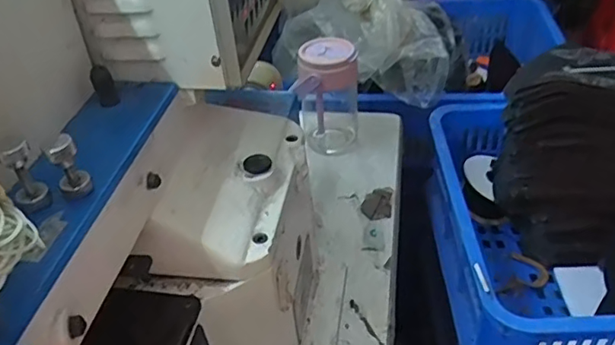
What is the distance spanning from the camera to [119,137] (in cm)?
38.7

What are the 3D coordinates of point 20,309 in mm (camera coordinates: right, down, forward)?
(-136, 65, 262)

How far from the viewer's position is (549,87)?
71.4 cm

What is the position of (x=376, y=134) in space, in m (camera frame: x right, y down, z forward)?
(0.105, -0.057, 0.845)

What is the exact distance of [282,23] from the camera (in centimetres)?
119.4

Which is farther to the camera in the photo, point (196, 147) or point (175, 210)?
point (196, 147)

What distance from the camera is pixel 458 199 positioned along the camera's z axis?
0.70 m

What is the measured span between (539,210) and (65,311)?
2.151ft

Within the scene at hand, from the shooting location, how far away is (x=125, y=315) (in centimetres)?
38.2

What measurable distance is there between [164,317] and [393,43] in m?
0.57

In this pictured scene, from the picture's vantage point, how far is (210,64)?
41.0cm

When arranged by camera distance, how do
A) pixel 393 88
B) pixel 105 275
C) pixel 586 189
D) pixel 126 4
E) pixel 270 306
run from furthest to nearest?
pixel 393 88
pixel 586 189
pixel 270 306
pixel 126 4
pixel 105 275

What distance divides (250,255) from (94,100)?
0.533 ft

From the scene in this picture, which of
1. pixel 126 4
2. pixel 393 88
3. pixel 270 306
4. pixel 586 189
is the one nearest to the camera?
pixel 126 4

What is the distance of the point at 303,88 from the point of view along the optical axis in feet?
2.51

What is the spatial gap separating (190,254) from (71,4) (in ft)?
0.64

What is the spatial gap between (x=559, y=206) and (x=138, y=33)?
597mm

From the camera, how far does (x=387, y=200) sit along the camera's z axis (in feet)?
2.35

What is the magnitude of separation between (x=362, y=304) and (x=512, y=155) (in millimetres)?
314

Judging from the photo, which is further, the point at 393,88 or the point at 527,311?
the point at 393,88

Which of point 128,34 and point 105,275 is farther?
point 128,34

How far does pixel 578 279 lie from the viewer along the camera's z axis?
31.15 inches

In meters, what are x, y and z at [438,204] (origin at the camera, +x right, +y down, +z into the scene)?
(0.203, 0.050, 0.858)
